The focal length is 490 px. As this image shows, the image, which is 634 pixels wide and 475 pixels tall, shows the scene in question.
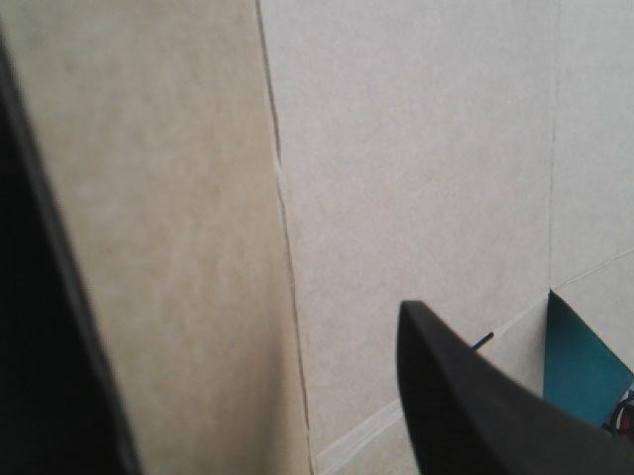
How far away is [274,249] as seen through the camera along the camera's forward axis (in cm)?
15.2

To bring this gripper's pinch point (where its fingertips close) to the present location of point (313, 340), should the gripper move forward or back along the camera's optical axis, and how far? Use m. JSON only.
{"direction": "forward", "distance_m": 0.051}

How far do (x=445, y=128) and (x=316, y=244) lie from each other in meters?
0.081

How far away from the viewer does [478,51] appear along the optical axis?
0.213 meters

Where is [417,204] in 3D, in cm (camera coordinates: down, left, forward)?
(-0.4, -4.3, 20.0)

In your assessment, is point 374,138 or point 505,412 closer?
point 505,412

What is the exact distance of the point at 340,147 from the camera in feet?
0.548

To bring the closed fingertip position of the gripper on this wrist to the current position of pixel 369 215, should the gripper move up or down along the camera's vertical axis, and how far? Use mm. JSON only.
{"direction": "up", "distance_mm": 31}

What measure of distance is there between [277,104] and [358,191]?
46mm

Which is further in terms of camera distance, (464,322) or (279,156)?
(464,322)

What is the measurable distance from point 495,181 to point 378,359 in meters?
0.105

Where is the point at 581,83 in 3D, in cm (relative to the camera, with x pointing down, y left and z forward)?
(-7.3, -15.0, 27.8)

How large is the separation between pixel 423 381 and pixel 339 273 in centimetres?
8.1

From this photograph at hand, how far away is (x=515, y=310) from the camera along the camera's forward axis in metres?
0.272

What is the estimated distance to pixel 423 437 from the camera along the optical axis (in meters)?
0.099

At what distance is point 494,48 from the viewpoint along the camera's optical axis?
22.1 centimetres

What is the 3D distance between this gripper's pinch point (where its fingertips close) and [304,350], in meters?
0.051

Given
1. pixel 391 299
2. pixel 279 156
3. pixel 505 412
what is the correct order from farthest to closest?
1. pixel 391 299
2. pixel 279 156
3. pixel 505 412

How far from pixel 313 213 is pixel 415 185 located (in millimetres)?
55

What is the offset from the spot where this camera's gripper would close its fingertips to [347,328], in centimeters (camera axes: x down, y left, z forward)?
(1.1, -1.1, 6.2)

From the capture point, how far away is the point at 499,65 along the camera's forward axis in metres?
0.225

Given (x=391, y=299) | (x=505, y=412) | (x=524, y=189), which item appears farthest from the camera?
(x=524, y=189)

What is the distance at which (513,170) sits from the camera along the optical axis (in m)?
0.247

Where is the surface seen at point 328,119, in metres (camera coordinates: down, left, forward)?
(-0.031, -0.005, 0.161)

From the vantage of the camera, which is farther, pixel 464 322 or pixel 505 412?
pixel 464 322

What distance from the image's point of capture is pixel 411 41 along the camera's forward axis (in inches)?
7.21

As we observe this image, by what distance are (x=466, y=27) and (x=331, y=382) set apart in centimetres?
15.2
